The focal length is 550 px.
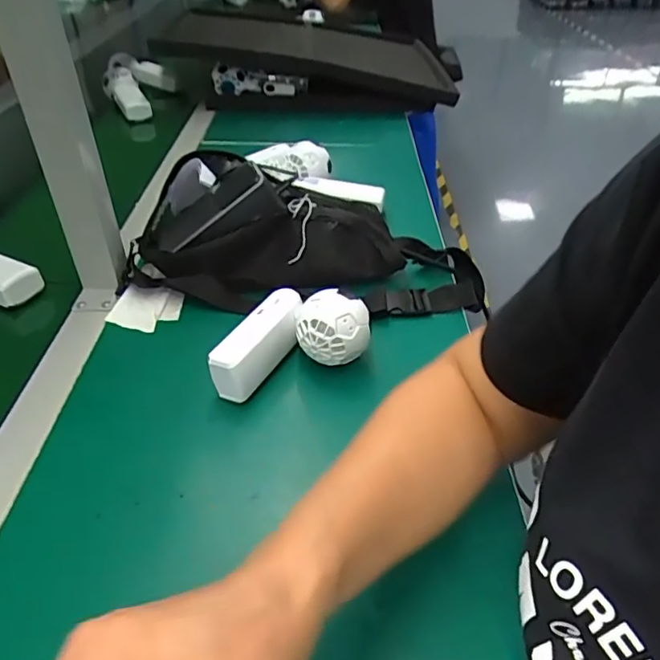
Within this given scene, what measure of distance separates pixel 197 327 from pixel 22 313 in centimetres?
19.2

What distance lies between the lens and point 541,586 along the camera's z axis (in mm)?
216

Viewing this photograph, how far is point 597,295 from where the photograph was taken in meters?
0.243

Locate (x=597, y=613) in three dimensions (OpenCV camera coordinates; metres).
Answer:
(0.097, 0.102, 0.198)

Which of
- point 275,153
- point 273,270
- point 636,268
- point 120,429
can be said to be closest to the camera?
point 636,268

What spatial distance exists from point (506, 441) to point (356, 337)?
15.0 cm

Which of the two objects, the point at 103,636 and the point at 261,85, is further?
the point at 261,85

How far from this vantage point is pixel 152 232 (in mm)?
577

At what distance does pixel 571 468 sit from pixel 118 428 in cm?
34.0

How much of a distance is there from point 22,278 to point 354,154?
586 millimetres

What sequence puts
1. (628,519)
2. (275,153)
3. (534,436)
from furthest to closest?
(275,153) → (534,436) → (628,519)

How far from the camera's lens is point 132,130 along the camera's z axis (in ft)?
3.422

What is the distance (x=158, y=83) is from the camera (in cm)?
122.6

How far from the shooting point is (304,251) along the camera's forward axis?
55.4cm

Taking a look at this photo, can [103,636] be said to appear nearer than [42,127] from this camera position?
Yes

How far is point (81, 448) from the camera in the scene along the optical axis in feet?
1.349

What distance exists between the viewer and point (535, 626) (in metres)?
0.216

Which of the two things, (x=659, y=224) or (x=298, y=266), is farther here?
(x=298, y=266)

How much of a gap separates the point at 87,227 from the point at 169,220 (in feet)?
0.302

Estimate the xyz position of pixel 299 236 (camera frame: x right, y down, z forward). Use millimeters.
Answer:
(-31, -94, 552)

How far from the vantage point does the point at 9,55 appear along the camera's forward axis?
1.358 ft

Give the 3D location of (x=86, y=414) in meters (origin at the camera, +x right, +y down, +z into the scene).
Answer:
(-0.195, 0.068, 0.439)

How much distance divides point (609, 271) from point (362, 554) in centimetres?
16.5
